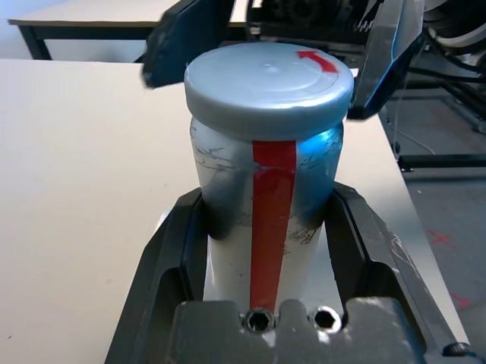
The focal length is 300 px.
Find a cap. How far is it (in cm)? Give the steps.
Location: (260, 90)
Edges: (185, 87), (351, 95)
Span in pixels = sqrt((351 - 185)**2 + (95 - 87)**2) = 166 px
Actual span ~ 4.7 cm
Depth = focal length * actual span / span in pixels = 300 * 4.7 / 166 = 8.5 cm
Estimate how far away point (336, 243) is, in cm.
10.4
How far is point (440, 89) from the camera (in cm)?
224.2
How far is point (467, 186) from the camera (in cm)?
140.2
